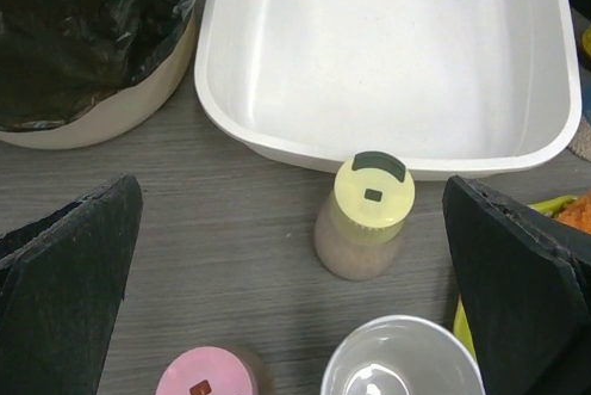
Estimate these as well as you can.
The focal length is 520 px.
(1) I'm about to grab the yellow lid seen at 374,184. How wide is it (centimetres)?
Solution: 4.5 cm
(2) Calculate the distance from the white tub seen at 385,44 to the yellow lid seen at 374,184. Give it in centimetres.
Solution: 20.8 cm
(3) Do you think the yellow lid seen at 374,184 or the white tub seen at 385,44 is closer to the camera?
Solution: The yellow lid
